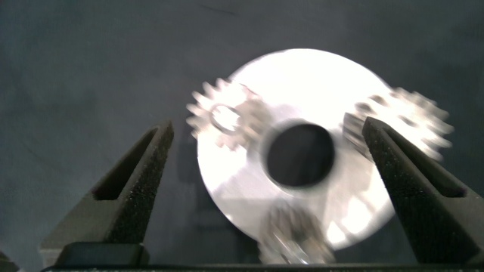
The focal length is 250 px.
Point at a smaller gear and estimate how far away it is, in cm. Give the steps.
Position in the image: (231, 115)
Edges: (197, 103), (264, 128)
Size in pixels = √((264 - 197)² + (128 - 103)²) = 72 px
Actual size ≈ 4.5 cm
Depth = focal length · actual size / size in pixels = 250 · 4.5 / 72 = 15.6 cm
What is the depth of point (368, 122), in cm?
11.8
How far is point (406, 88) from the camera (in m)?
0.157
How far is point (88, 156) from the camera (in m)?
0.192
